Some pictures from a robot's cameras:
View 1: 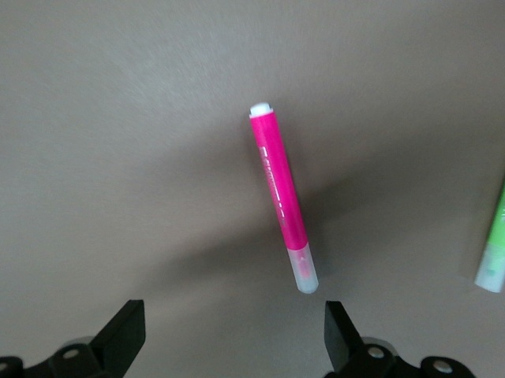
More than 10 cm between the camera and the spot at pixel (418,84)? Yes.
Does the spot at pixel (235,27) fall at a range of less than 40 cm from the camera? Yes.
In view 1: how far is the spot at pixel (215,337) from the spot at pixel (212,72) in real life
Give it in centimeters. 19.0
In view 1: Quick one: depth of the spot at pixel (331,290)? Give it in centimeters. 22.8
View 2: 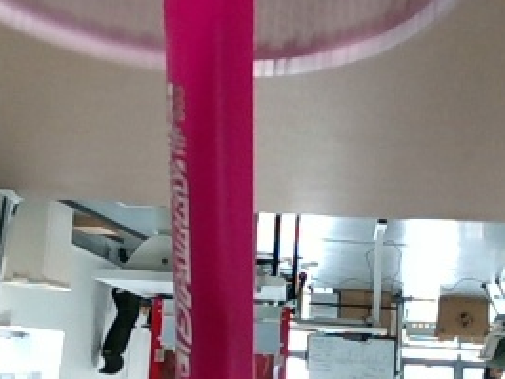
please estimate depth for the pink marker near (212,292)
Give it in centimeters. 11.9
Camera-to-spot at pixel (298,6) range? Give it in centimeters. 14.9
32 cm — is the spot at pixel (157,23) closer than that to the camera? Yes.
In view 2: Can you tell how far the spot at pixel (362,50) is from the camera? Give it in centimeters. 14.3
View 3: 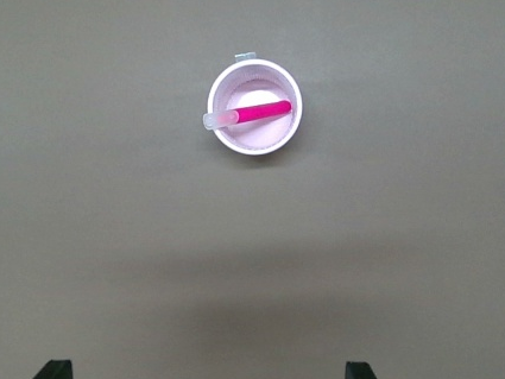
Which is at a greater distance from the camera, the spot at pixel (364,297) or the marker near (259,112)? spot at pixel (364,297)
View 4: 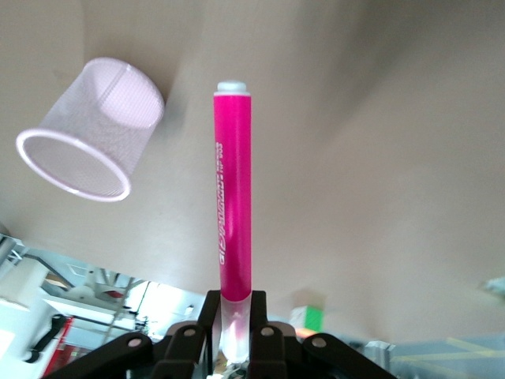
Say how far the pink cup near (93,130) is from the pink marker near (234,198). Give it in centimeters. 17.4
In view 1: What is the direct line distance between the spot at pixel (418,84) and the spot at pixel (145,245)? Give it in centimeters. 20.7
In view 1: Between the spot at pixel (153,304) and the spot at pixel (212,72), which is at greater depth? spot at pixel (153,304)
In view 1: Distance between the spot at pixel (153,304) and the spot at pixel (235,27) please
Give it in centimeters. 19.4
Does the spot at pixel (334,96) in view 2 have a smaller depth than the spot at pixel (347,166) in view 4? No.
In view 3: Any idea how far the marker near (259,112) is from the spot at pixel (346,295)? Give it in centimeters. 24.1
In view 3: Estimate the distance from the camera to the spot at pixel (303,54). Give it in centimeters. 51.9
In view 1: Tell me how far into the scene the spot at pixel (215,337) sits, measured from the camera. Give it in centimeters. 23.3
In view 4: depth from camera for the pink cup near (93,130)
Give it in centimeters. 23.3
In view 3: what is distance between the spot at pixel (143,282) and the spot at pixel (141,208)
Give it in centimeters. 9.0
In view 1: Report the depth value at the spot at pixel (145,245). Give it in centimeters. 21.0
